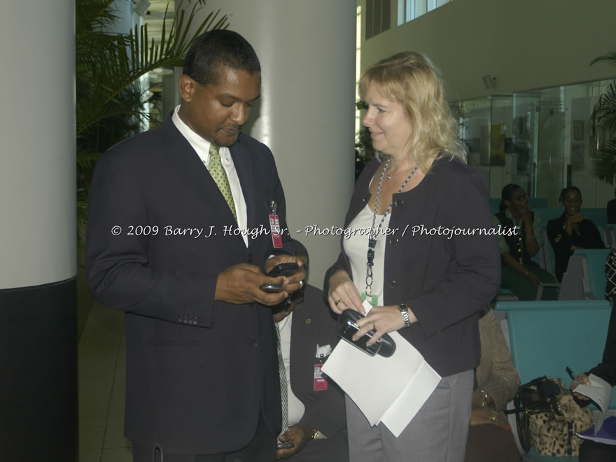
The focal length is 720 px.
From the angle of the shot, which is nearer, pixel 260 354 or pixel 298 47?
pixel 260 354

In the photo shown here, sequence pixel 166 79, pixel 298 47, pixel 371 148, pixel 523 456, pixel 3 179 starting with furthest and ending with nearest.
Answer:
1. pixel 166 79
2. pixel 371 148
3. pixel 298 47
4. pixel 523 456
5. pixel 3 179

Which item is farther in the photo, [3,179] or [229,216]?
[3,179]

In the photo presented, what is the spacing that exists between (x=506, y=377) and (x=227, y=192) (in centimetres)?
198

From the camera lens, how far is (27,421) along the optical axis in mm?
2954

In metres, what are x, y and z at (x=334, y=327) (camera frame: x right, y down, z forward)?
(0.11, 0.41, 3.07)

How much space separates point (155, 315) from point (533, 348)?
243 cm

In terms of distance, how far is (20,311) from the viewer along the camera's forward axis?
2894 millimetres

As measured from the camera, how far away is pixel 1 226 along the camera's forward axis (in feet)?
9.23

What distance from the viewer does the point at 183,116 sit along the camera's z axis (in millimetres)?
2024

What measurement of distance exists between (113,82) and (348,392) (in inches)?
134

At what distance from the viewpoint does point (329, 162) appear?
441 centimetres

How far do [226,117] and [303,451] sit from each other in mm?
1738

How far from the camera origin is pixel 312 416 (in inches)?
123

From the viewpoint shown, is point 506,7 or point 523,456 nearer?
point 523,456

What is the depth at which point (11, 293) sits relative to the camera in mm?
2865

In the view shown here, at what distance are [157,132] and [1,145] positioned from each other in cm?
108

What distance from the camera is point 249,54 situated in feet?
6.47

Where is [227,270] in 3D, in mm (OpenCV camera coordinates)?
(-205, 101, 1854)

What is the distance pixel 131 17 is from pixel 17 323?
17411 mm

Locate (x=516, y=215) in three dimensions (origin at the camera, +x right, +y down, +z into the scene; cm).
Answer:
(223, -16, 769)

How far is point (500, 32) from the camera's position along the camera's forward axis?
573 inches

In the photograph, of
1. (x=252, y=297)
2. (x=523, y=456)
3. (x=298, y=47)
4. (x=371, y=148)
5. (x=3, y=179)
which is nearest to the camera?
(x=252, y=297)
